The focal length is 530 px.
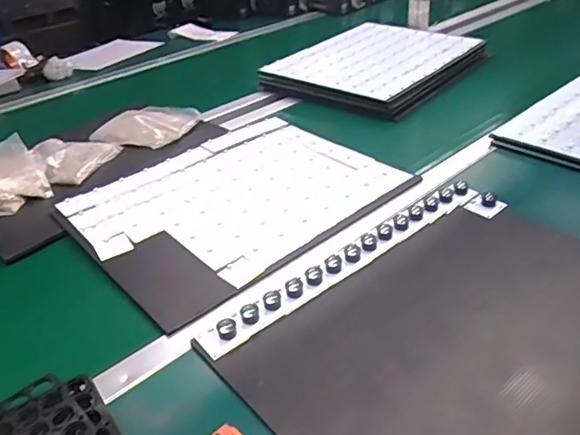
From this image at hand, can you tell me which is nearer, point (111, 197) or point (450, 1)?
point (111, 197)

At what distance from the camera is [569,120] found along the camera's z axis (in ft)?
3.280

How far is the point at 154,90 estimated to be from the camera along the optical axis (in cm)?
154.7

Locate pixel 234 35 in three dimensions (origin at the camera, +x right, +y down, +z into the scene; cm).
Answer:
(-17.1, -56.2, 164.0)

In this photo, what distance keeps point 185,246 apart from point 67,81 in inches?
36.74

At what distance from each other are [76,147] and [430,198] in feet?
2.117

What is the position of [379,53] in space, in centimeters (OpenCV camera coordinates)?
(21.5, -39.4, 127.6)

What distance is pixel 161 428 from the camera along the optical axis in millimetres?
523

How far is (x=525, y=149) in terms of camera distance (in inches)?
36.03

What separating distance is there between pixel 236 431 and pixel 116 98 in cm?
125.0

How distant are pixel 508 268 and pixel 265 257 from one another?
1.019 feet

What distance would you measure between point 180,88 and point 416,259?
1099 mm

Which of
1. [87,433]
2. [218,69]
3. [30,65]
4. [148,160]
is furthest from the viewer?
[218,69]

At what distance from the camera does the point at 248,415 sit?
520mm

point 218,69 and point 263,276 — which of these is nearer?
point 263,276

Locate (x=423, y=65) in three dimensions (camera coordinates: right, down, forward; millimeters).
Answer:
(303, -345, 1205)

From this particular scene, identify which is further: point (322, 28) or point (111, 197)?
point (322, 28)

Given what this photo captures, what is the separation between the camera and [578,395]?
1.665 ft

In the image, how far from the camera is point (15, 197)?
33.88 inches

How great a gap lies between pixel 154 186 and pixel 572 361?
2.119 ft

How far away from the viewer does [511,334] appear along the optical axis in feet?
1.901

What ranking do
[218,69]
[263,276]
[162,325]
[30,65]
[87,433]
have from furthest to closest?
[218,69] > [30,65] > [263,276] > [162,325] > [87,433]

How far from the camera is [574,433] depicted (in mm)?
478
